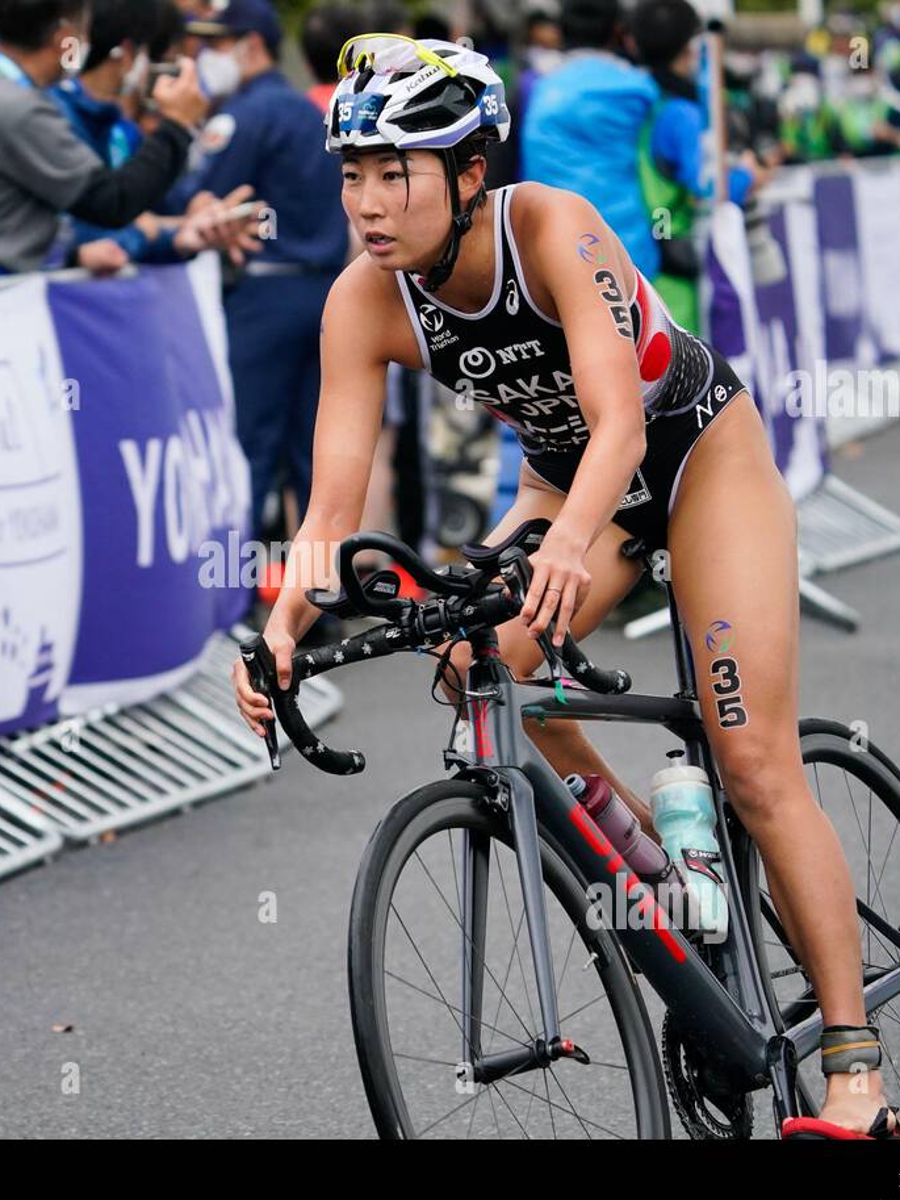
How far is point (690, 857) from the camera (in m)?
4.543
